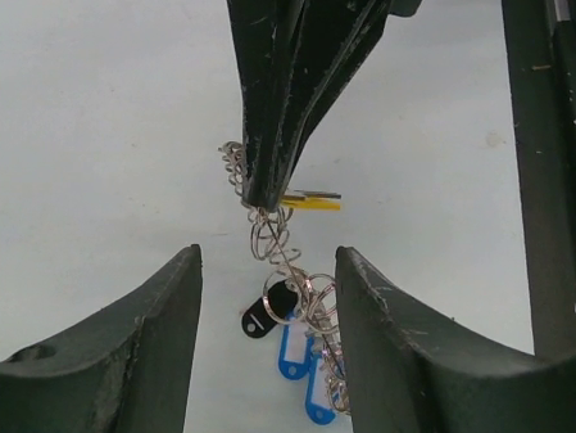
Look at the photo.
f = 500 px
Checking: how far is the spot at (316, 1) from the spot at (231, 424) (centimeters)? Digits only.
29.8
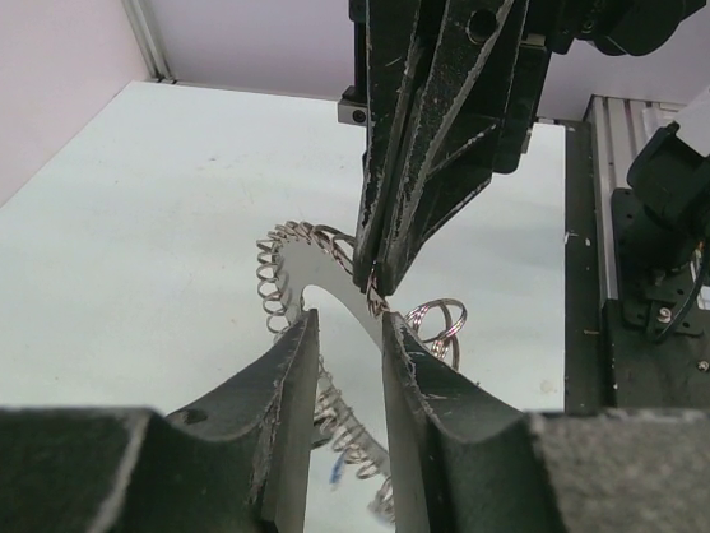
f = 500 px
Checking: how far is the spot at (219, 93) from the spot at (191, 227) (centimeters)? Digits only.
30.3
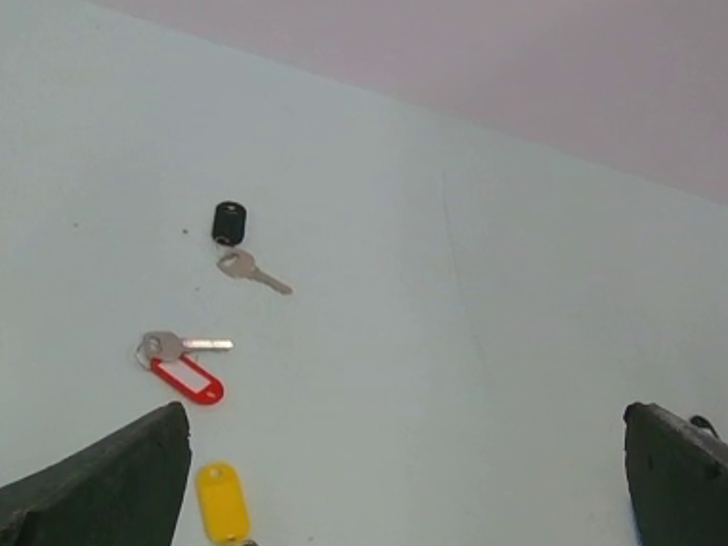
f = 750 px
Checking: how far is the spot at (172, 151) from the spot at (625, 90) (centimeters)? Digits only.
44.8
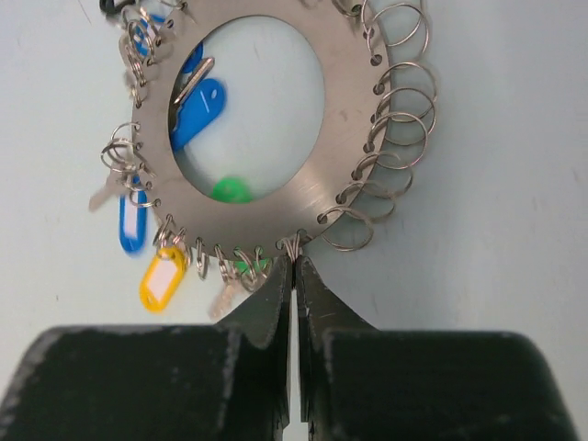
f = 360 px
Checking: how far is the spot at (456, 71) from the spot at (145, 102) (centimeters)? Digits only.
16.3
